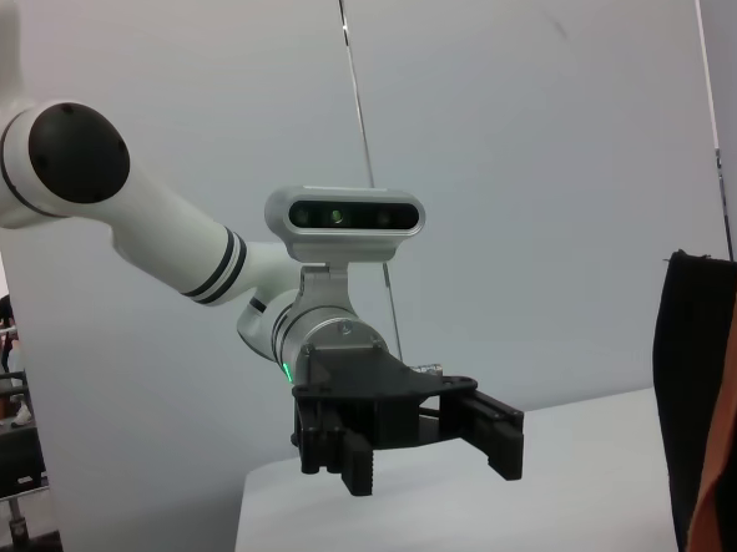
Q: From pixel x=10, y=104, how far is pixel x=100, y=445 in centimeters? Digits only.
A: 45.9
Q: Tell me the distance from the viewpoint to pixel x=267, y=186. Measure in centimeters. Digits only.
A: 81.1
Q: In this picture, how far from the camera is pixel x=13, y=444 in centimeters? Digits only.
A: 213.9
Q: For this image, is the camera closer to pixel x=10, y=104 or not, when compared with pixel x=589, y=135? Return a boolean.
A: true
